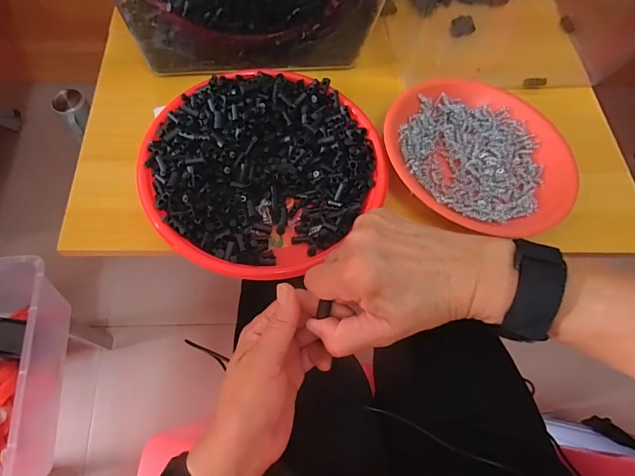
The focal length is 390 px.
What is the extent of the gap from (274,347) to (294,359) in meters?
0.056

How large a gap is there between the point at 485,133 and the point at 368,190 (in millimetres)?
160

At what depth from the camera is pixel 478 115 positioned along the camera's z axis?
1.510ft

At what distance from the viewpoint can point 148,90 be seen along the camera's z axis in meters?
0.437

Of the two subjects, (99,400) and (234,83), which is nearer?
(234,83)

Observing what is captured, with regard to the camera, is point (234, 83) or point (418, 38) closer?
point (234, 83)

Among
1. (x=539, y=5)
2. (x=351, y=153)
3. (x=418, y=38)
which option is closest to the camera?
(x=351, y=153)

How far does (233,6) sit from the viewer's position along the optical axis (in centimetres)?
38.0

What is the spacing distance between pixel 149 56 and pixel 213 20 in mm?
89

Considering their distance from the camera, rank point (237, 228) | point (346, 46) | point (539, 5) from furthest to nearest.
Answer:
point (539, 5), point (346, 46), point (237, 228)

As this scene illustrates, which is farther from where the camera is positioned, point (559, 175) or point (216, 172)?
point (559, 175)

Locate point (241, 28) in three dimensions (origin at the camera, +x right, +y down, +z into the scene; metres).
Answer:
(-0.082, -0.222, 0.407)

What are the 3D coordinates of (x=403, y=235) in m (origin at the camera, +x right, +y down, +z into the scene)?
(0.053, -0.001, 0.255)

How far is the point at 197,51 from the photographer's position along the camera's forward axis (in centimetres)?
42.4

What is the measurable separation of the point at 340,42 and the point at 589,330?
1.191 feet

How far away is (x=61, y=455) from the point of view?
67.3 centimetres

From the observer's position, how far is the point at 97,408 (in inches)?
29.18

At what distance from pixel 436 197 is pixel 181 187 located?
249 mm

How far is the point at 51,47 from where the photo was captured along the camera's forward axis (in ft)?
3.169

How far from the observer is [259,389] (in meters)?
0.244

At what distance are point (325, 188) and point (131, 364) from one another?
2.162 ft

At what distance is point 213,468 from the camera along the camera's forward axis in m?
0.242

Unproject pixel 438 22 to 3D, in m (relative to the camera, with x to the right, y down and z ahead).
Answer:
(0.155, -0.283, 0.530)
